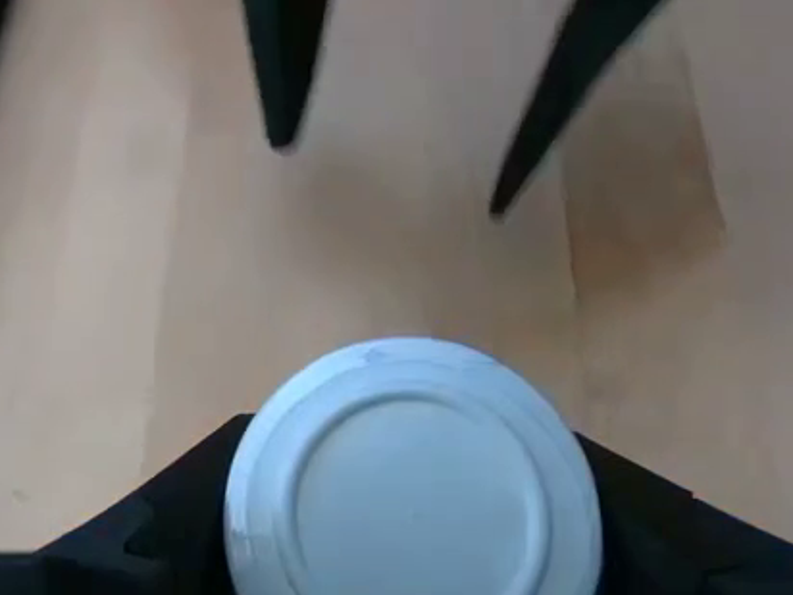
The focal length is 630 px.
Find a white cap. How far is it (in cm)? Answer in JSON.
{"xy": [412, 503], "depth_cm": 7.2}
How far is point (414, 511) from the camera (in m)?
0.071
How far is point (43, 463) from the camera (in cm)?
20.9
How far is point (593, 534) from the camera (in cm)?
7.2
